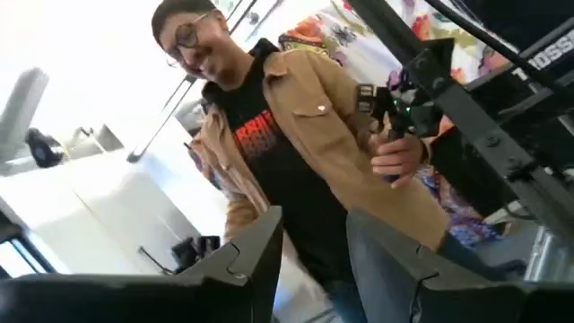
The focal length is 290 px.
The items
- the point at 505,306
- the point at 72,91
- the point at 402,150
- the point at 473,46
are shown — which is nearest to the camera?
the point at 505,306

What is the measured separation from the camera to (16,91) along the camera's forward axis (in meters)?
2.208

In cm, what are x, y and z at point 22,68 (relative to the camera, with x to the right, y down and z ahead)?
(-195.5, -70.1, 210.3)

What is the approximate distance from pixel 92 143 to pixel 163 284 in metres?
3.815

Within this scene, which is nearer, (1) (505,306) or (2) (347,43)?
(1) (505,306)

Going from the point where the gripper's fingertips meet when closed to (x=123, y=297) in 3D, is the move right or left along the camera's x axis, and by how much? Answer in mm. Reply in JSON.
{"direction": "left", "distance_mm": 31}

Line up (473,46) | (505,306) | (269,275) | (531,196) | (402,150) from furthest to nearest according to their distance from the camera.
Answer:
(473,46)
(402,150)
(531,196)
(269,275)
(505,306)

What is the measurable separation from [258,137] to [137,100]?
9.553 ft

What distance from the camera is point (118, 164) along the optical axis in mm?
3354

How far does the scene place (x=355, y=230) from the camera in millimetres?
88

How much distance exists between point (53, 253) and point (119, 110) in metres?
1.529

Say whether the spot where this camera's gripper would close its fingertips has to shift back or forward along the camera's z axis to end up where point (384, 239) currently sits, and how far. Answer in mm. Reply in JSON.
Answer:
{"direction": "back", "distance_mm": 36}

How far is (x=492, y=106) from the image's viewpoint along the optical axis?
44.4cm

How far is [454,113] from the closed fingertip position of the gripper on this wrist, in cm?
17.7

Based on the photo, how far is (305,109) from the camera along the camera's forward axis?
0.605 metres

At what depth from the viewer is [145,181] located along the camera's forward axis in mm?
3489

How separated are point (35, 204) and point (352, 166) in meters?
3.365

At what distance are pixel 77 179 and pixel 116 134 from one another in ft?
2.007

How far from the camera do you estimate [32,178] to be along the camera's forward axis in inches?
110.01

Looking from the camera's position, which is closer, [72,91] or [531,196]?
[531,196]

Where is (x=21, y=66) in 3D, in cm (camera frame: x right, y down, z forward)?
(-195.0, -71.0, 209.1)

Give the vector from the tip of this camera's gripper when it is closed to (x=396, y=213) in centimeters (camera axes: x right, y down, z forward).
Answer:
(21.5, 8.5, 49.9)

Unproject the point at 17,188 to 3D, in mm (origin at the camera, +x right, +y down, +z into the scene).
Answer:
(-2575, 230, 2712)

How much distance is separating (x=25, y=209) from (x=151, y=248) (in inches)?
47.73

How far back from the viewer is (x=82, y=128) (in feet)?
10.010

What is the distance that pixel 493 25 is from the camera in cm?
160.7

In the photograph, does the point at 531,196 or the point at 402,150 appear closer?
the point at 531,196
